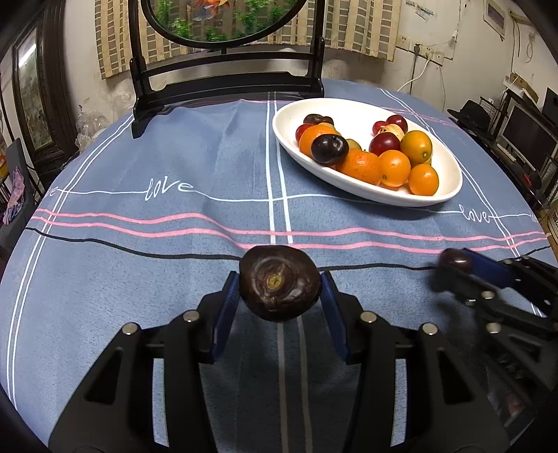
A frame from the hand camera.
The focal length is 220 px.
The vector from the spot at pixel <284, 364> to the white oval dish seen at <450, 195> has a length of 201 millimeters.
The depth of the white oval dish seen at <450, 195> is 156 millimeters.
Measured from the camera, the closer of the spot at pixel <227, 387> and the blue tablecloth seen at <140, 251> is the spot at pixel <227, 387>.
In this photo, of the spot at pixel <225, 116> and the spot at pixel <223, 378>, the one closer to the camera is the spot at pixel <223, 378>.
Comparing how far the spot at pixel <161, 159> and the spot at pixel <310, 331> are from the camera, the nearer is the spot at pixel <310, 331>.
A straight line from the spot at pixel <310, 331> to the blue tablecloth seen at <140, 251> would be 145 millimeters long.
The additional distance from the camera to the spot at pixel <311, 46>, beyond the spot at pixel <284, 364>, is 193 millimeters.
